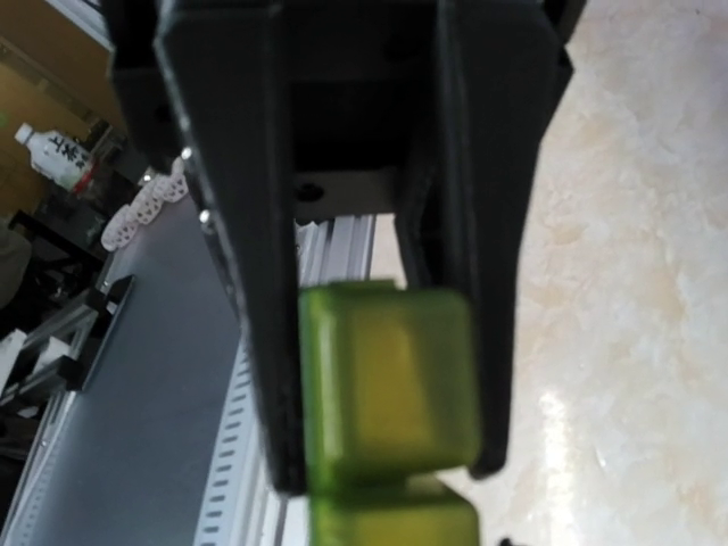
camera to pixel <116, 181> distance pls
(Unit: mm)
About 927 millimeters.
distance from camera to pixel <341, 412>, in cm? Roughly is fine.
About 7 centimeters.
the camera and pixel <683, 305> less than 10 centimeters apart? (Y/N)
N.
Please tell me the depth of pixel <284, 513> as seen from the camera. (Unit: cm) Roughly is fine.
About 33 centimeters.
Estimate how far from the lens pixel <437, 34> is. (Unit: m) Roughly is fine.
About 0.10 meters.
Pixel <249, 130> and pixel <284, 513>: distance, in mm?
About 292 millimeters.
